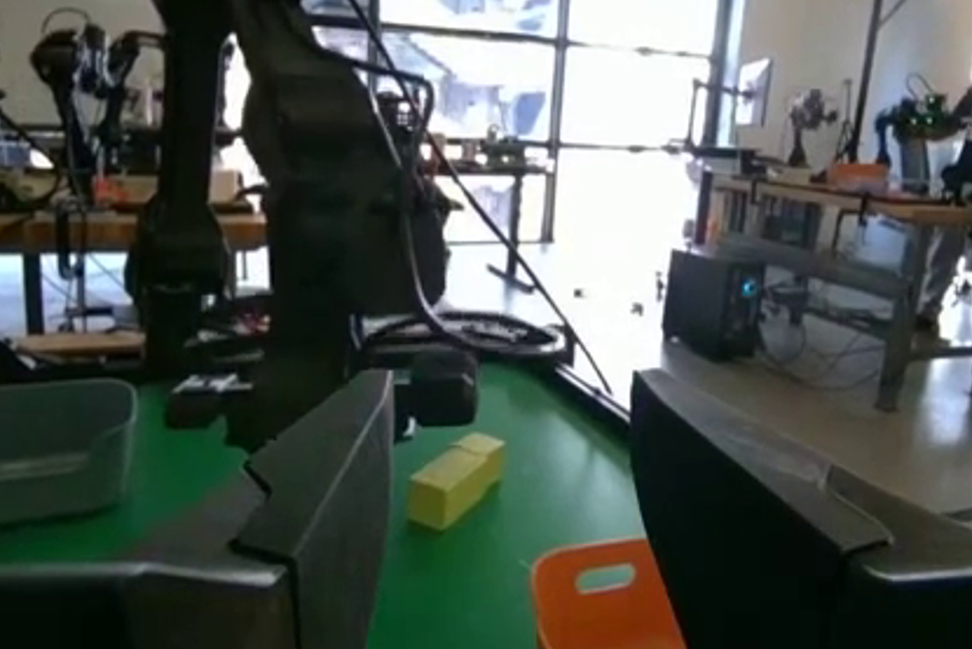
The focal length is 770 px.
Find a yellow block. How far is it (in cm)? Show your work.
Pixel: (453, 481)
Edges: (437, 458), (475, 502)
Apparent size = √((475 - 437)² + (502 - 458)²) = 58 px
True size ≈ 4.0 cm
Distance = focal length · true size / apparent size = 770 · 4.0 / 58 = 53.1 cm
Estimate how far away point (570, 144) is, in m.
4.798
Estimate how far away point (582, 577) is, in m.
0.391
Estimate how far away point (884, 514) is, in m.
0.065
